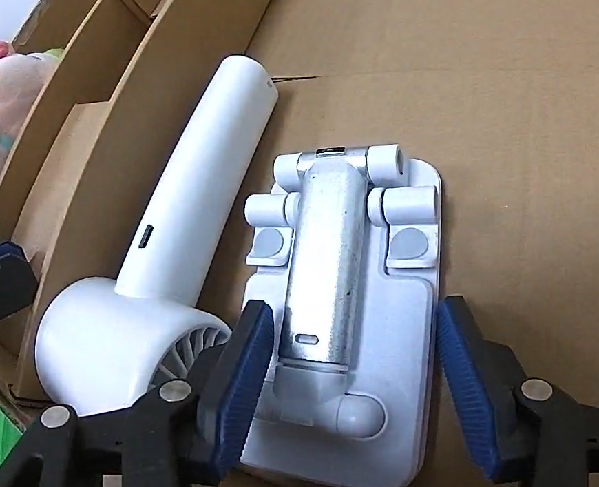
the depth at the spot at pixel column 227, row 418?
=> approximately 7.7 cm
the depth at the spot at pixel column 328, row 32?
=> approximately 18.6 cm
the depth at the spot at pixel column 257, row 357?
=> approximately 10.2 cm
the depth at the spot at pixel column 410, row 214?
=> approximately 12.1 cm
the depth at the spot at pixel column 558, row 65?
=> approximately 12.6 cm
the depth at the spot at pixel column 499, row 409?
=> approximately 7.0 cm
